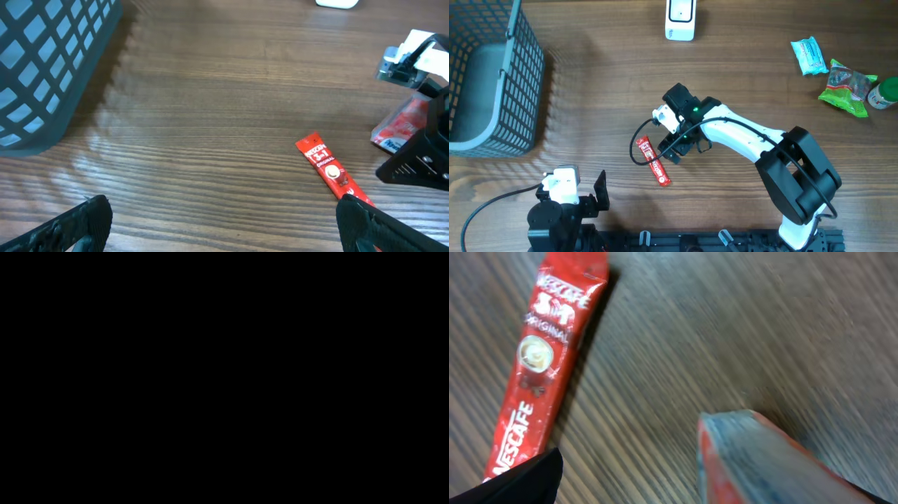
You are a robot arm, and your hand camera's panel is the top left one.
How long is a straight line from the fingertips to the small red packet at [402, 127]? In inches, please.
10.8in.
